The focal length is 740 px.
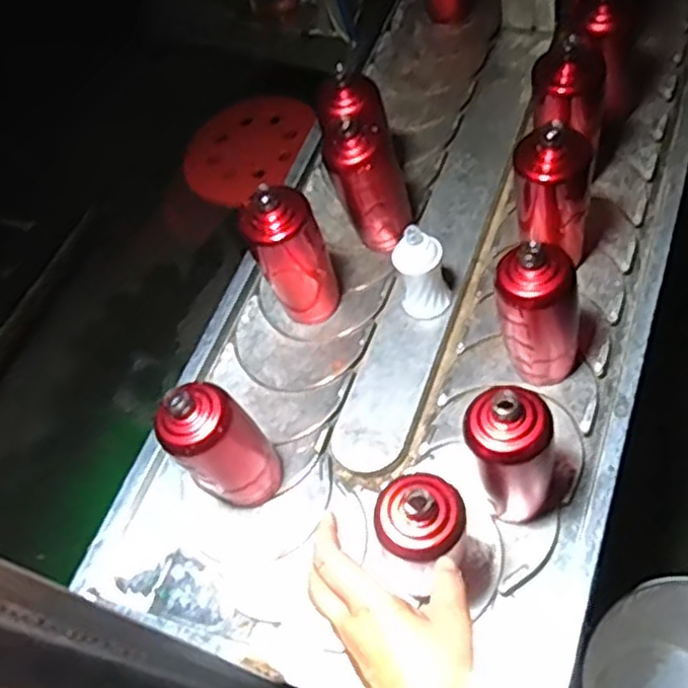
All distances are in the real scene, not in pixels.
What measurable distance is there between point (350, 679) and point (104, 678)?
33.1 cm

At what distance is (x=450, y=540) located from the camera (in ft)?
1.950

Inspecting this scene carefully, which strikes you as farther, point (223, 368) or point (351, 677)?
point (223, 368)

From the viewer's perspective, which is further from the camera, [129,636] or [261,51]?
[261,51]

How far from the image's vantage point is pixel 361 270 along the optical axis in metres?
1.032

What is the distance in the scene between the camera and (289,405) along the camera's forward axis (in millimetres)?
908

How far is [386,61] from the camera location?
126.7 centimetres

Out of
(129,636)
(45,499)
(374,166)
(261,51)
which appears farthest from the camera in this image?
(45,499)

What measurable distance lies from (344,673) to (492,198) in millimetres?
633

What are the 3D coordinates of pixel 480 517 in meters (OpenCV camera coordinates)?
(0.145, 0.184, 0.757)

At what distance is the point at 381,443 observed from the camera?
0.835m

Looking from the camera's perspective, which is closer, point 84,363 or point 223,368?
point 223,368

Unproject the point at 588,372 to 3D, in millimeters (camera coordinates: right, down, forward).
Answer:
(279, 32, 822)

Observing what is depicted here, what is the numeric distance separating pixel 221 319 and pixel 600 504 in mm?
537

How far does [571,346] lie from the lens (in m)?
0.805

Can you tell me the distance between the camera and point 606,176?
39.70 inches

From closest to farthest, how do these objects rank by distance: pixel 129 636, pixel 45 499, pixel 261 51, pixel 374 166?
pixel 129 636 < pixel 374 166 < pixel 261 51 < pixel 45 499

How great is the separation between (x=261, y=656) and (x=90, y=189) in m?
1.597

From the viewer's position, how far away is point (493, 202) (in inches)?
39.39

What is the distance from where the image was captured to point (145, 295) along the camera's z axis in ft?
6.889

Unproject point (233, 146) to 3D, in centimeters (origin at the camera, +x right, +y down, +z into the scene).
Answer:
(-22.8, -41.0, 164.9)

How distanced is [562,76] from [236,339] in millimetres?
505

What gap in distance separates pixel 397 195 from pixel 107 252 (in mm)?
1288
